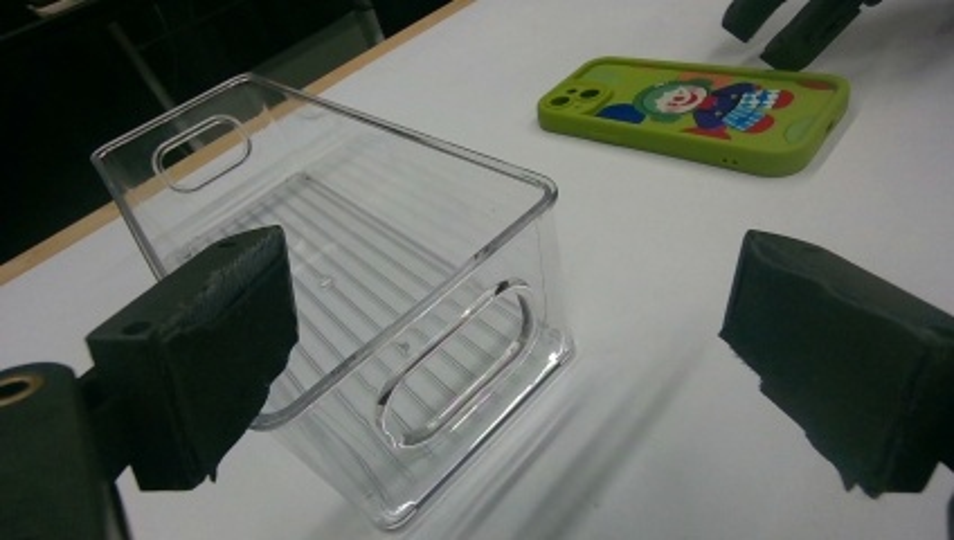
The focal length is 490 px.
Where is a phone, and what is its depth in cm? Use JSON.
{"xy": [741, 118], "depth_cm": 24.6}
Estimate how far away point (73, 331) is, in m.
0.279
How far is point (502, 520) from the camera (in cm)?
14.8
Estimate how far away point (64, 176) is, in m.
1.351
